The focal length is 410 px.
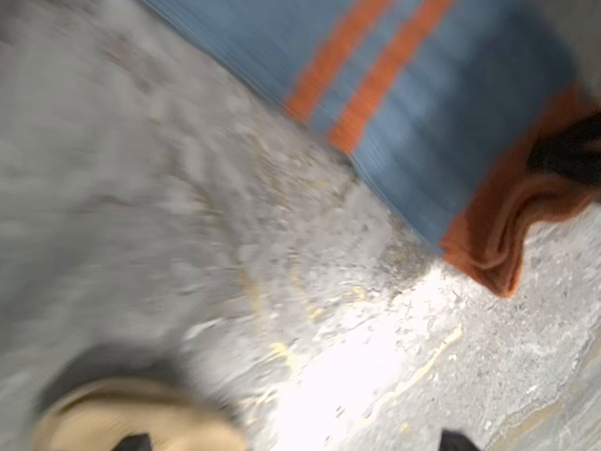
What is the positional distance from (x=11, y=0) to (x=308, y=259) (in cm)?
14.2

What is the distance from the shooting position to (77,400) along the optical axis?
0.510 ft

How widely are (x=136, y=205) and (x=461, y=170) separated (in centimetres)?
13.2

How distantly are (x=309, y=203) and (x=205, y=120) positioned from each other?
5.2cm

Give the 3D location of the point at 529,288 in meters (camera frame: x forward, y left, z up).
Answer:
(0.193, -0.106, -0.027)

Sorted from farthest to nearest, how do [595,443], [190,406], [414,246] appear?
[595,443] > [414,246] > [190,406]

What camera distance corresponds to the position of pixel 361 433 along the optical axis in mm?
185

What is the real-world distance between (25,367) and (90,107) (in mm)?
97

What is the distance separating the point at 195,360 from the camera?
17.0cm

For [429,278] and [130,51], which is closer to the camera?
[130,51]

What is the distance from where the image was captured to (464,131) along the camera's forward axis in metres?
0.173

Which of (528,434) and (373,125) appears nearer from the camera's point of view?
(373,125)

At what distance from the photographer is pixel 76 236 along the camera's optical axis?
16.0 centimetres

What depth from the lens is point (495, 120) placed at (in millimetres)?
174

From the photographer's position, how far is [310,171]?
17.1 cm

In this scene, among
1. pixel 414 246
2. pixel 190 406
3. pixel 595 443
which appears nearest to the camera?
pixel 190 406

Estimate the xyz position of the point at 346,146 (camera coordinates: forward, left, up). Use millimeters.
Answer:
(169, -19, 30)

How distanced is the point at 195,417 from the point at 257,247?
0.065 meters

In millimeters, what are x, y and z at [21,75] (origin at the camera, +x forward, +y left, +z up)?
(152, 102, 51)

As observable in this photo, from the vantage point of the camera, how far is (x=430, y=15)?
169 mm

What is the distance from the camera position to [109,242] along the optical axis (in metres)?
0.162

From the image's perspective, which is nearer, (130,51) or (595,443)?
(130,51)

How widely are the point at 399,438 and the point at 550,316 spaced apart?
89mm
